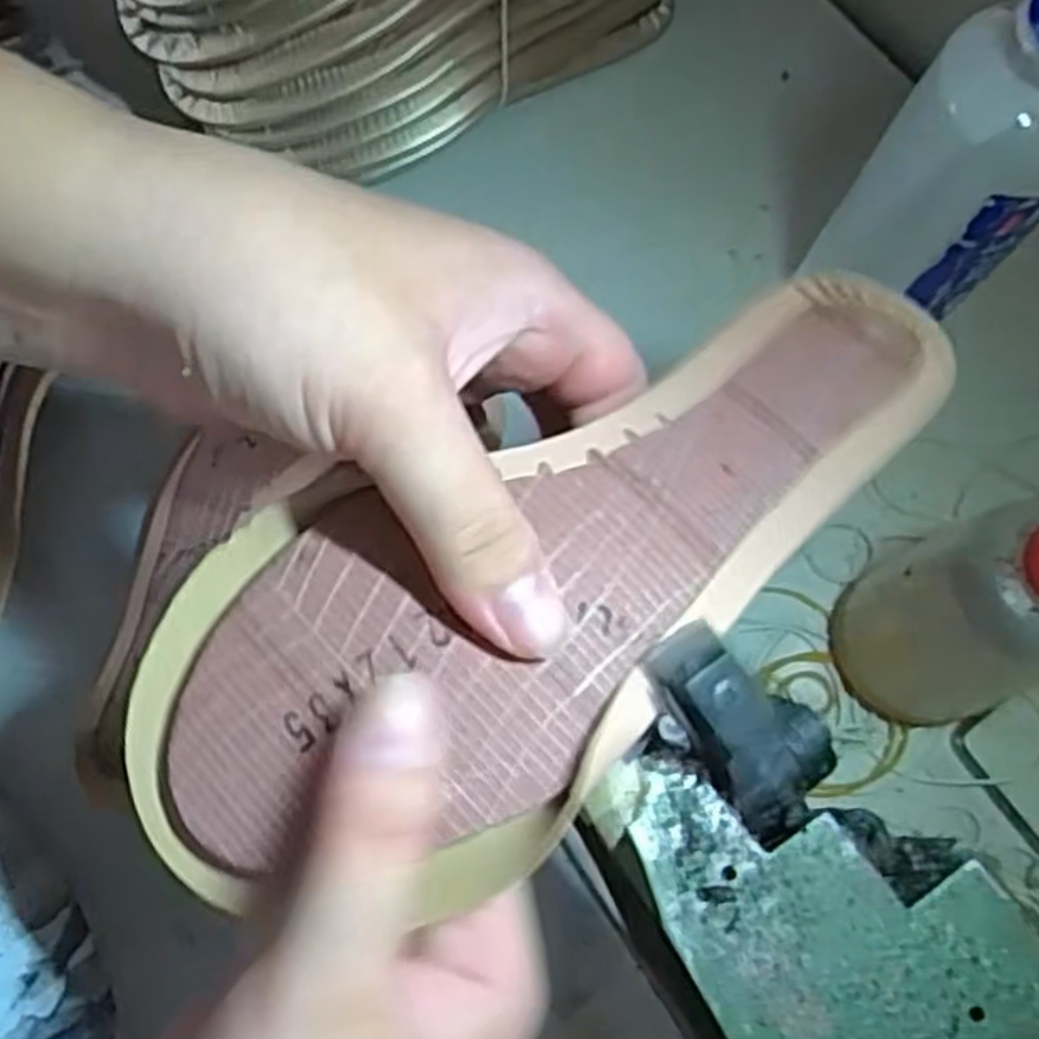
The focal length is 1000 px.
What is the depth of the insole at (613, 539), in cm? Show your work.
Edge pixels: (795, 278), (236, 911)
Actual size ≈ 19.2 cm
Size in the image = sqrt((795 - 236)^2 + (911 - 278)^2) = 844 px
Depth = focal length * actual size / size in the image = 1000 * 19.2 / 844 = 22.7 cm
